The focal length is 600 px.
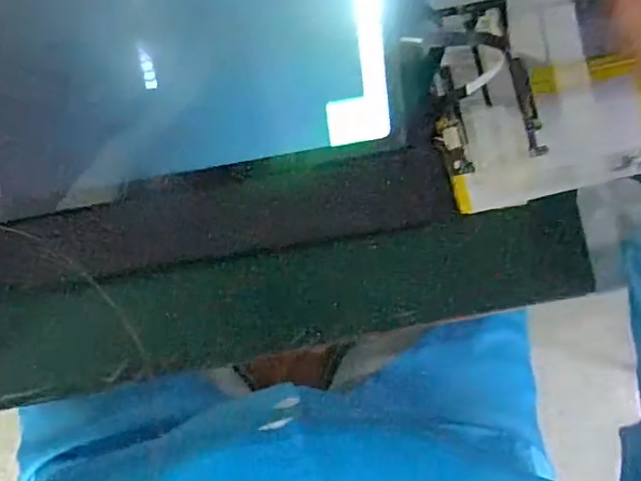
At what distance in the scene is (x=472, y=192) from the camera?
34.2cm

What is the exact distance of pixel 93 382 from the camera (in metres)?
0.309

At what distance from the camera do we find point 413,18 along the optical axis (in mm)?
340

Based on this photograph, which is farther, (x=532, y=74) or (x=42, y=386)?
(x=532, y=74)

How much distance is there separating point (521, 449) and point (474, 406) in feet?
0.168

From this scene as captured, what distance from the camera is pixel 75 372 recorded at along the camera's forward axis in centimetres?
30.8

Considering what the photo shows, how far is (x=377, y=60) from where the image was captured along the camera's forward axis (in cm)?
30.2

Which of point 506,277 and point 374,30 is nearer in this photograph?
point 374,30

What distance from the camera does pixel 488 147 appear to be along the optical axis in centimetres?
34.2

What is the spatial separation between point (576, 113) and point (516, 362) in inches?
11.76

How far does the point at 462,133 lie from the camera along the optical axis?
341 mm

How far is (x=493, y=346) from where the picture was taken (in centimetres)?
57.1

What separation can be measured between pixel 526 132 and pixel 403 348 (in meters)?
0.242

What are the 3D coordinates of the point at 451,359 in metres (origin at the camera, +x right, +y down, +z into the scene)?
(0.119, 0.108, 0.545)

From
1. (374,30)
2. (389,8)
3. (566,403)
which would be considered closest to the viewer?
(374,30)

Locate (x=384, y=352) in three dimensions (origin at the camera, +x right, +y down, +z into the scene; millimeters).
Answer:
(54, 96, 513)

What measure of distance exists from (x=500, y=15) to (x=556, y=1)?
37 mm

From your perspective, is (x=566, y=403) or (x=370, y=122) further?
(x=566, y=403)

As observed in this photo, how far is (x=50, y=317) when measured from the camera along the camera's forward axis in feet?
0.978

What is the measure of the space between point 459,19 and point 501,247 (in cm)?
13.0

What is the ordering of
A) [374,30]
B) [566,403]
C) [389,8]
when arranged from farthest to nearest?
[566,403]
[389,8]
[374,30]

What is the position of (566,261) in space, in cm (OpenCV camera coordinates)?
(13.9, 1.2, 34.6)

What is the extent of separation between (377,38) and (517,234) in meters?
0.135
